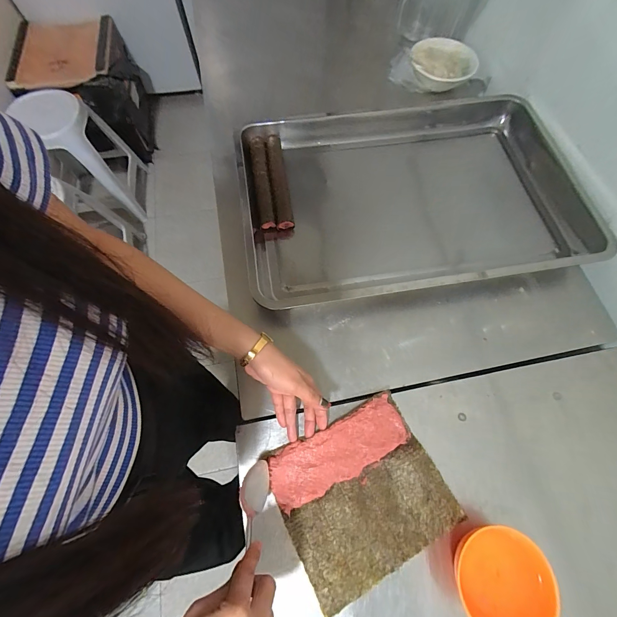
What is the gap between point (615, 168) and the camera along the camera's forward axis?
1.498 feet

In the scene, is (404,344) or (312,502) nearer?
(312,502)

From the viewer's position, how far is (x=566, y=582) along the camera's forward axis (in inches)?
14.36

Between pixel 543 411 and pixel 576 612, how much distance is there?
0.745 ft

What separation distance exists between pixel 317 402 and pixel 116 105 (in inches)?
63.86

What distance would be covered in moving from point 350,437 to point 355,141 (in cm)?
54.0

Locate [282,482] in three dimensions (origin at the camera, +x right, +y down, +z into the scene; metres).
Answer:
(-0.033, 0.222, 0.381)

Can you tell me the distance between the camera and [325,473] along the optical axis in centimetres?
38.4

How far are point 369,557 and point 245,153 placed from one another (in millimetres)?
655

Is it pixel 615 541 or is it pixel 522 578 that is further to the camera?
pixel 615 541

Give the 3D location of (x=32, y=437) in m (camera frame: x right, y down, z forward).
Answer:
(-0.131, 0.062, 0.142)

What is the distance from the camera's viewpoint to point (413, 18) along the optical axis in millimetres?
687

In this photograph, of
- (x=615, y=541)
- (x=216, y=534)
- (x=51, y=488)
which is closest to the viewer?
(x=51, y=488)

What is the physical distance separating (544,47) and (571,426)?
75.0 cm

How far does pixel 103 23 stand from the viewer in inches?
56.77

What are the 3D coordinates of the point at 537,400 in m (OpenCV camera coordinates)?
(0.330, 0.133, 0.432)

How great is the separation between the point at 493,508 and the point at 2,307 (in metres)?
0.525

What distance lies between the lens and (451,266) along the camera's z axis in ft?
1.652

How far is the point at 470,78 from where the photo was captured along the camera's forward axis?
0.600 meters

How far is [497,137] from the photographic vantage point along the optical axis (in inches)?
24.22

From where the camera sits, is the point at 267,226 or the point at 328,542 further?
the point at 267,226

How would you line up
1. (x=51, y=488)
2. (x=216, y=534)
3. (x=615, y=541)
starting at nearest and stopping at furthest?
(x=51, y=488) → (x=615, y=541) → (x=216, y=534)

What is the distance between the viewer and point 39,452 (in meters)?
0.145
